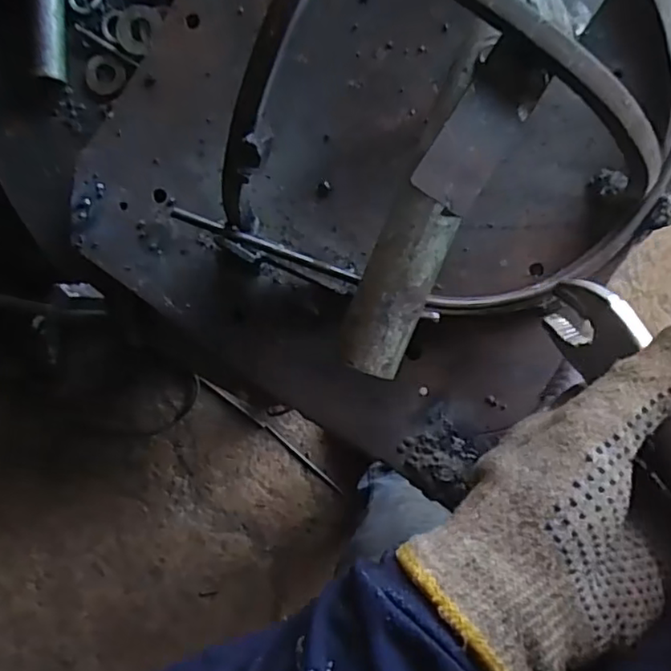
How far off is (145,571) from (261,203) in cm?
106.6

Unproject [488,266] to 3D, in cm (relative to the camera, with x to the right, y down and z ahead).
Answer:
(8.1, -3.7, 32.9)

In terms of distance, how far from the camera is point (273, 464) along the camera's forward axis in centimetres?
117.4

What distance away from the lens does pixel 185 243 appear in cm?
34.2

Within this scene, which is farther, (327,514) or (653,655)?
(327,514)

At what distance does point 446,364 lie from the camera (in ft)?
1.079

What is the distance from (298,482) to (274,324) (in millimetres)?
880

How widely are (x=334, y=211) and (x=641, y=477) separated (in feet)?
0.648

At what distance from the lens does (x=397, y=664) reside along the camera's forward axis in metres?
0.215

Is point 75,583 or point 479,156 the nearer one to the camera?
point 479,156

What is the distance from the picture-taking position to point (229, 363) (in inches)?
13.87

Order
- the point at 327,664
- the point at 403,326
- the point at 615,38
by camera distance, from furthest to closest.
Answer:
1. the point at 615,38
2. the point at 403,326
3. the point at 327,664

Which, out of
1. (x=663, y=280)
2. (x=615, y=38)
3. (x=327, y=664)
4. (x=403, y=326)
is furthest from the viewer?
(x=663, y=280)

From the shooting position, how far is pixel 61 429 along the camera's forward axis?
121.4cm

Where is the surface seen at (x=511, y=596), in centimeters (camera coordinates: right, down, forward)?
(6.0, 9.0, 21.2)

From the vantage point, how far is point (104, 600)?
1206mm

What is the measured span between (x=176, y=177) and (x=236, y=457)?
900mm

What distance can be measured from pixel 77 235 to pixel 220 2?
5.88 inches

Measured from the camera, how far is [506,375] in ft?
1.074

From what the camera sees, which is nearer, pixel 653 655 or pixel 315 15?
pixel 653 655

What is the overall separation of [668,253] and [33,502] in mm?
1326

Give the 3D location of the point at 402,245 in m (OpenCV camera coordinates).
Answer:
(0.030, -0.040, 0.276)

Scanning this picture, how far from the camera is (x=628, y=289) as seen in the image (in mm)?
1140
